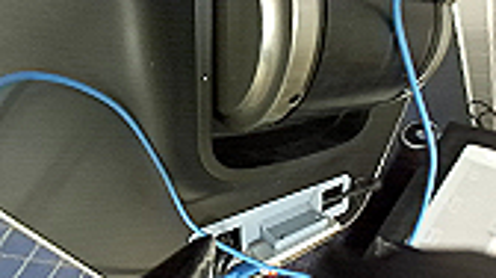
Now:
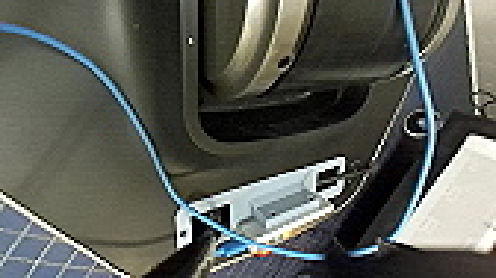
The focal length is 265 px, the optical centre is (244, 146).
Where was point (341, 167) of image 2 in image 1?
[344, 184]
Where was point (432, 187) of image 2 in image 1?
[435, 198]
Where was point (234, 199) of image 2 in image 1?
[244, 222]
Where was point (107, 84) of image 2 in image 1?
[126, 118]
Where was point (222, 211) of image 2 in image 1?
[232, 235]
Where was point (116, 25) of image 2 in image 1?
[134, 63]
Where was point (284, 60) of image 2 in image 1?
[294, 97]
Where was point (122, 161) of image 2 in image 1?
[138, 190]
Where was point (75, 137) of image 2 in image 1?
[95, 169]
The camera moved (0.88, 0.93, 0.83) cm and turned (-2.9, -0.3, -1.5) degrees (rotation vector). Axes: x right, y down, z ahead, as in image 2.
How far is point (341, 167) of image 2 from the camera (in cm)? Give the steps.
Same point in image 1: (344, 184)
Lens distortion: small
Without the rotation = (344, 184) rotated by (2.9, 0.3, 1.5) degrees = (344, 173)
Disparity in y = 173 - 167 = 6 px, too small to triangulate
Estimated depth: about 32.1 cm
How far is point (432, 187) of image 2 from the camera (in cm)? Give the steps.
Same point in image 1: (435, 198)
Lens distortion: small
Without the rotation = (435, 198) rotated by (2.9, 0.3, 1.5) degrees = (434, 189)
Disparity in x = 434 - 432 = 2 px, too small to triangulate
Estimated depth: about 87.2 cm
